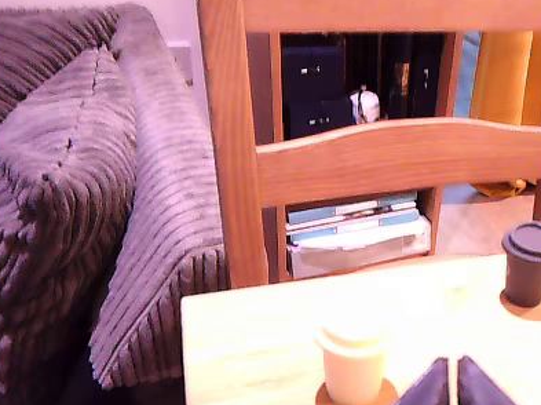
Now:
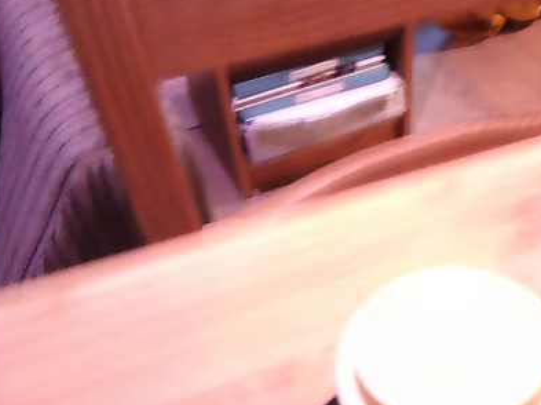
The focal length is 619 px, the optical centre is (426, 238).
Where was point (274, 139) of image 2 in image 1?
[314, 261]
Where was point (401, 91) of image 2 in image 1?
[427, 233]
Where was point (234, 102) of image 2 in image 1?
[287, 228]
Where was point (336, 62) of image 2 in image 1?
[375, 204]
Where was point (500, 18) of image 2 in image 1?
[521, 182]
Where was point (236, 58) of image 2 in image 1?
[312, 198]
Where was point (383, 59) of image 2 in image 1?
[414, 205]
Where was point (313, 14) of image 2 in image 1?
[361, 177]
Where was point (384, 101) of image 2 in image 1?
[411, 239]
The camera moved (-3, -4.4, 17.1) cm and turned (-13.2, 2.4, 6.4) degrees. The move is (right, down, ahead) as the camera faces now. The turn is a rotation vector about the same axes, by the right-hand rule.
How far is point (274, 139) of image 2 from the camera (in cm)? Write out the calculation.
In image 1: (314, 261)
Lens distortion: small
With the camera's turn undone = (314, 261) rotated by (13.2, -2.4, -6.4) degrees = (280, 131)
Parallax in y = 131 − 139 = -8 px, too small to triangulate
Estimated depth ≈ 120.3 cm
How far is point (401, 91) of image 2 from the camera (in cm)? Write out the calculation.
In image 1: (427, 233)
Lens distortion: small
With the camera's turn undone = (427, 233) rotated by (13.2, -2.4, -6.4) degrees = (392, 89)
Parallax in x = 392 − 401 = -9 px, too small to triangulate
Estimated depth ≈ 128.4 cm
